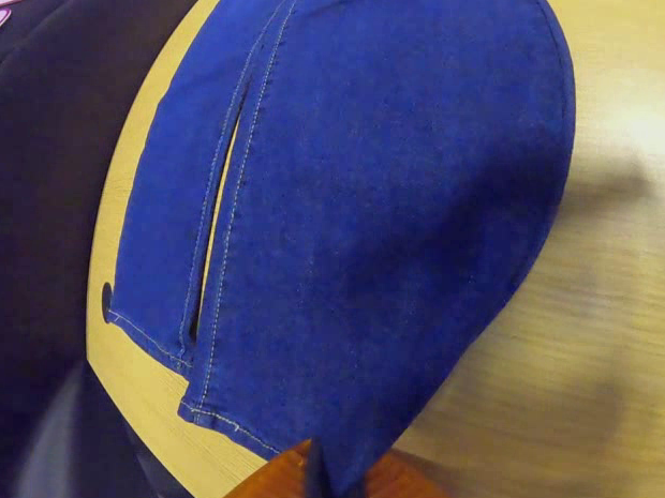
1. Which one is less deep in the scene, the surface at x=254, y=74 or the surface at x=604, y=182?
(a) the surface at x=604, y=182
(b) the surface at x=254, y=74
(a) the surface at x=604, y=182
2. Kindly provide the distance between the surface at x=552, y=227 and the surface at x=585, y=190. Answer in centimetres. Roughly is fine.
2 centimeters.
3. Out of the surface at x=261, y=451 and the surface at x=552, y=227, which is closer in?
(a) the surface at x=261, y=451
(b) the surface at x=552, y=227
(b) the surface at x=552, y=227
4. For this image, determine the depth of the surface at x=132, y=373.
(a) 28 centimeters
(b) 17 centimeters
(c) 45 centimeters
(a) 28 centimeters
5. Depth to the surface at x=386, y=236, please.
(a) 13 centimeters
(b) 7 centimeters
(a) 13 centimeters
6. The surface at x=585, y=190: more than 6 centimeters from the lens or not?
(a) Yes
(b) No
(a) Yes
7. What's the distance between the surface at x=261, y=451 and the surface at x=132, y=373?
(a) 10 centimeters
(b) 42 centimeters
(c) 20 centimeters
(c) 20 centimeters
